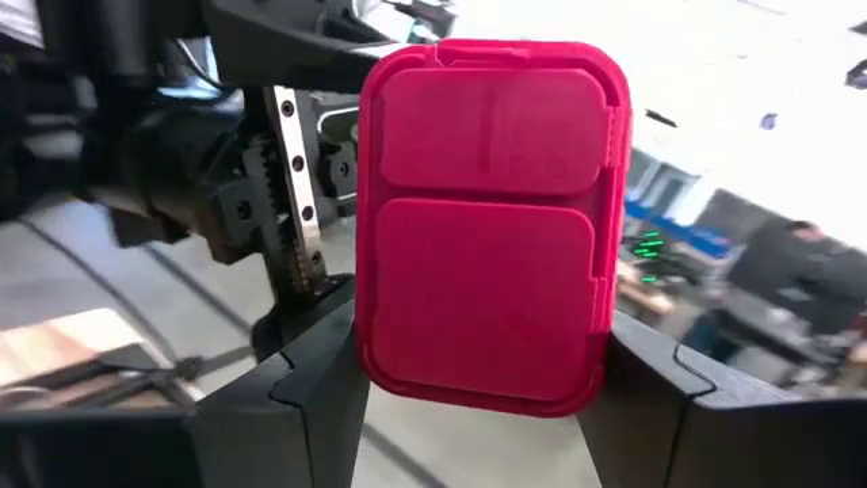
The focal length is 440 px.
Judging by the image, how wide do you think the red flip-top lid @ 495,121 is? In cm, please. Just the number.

4.7

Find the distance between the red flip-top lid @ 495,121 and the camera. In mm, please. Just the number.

76

